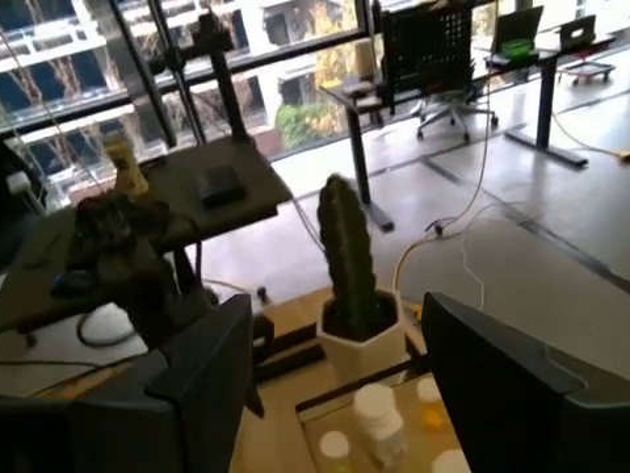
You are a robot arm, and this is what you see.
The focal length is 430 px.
What's the spacing between the jaw tips and the bottle at (376, 407), in centimetres? Leave out the unit.
33.7

What's the spacing between the jaw tips and the white cap at (335, 446), in centimetres? Leave out the unit.
41.7

